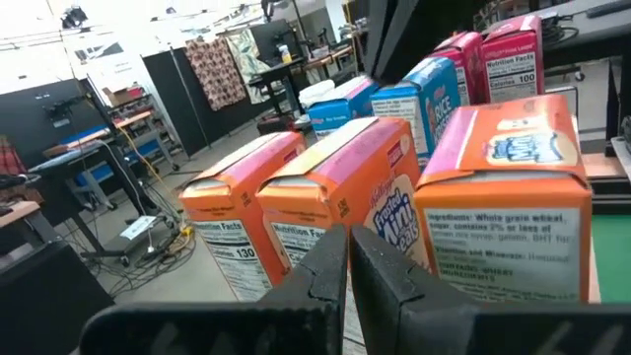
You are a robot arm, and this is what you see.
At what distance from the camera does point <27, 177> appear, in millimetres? 2289 millimetres
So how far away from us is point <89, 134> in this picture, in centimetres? 257.4 centimetres
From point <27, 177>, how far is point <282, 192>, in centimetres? 301.0 centimetres
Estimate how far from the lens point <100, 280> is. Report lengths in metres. 2.502 metres
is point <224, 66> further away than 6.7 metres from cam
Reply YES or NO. NO
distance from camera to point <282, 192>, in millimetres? 129 millimetres
